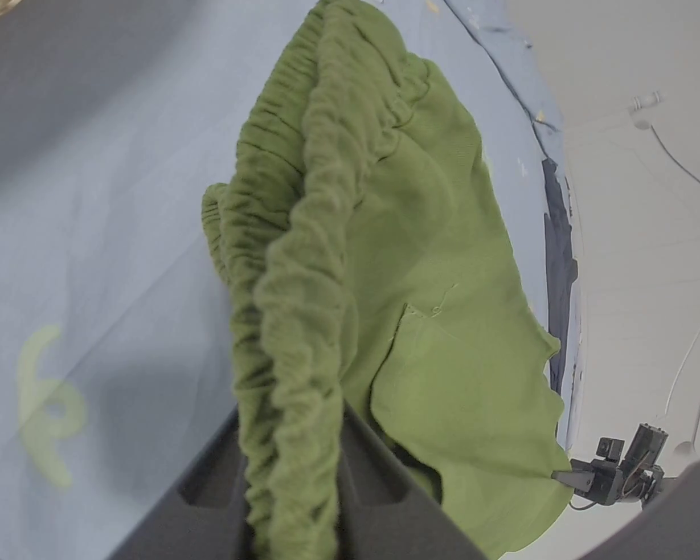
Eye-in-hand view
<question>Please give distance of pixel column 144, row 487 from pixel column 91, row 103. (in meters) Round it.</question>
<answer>Approx. 0.13 m</answer>
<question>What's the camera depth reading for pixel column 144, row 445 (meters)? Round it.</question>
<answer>Approx. 0.08 m</answer>
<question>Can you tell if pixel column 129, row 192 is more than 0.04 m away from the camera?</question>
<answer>Yes</answer>
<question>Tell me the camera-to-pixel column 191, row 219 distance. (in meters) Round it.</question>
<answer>Approx. 0.09 m</answer>
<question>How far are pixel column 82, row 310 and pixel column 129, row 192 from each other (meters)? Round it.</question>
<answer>Approx. 0.04 m</answer>
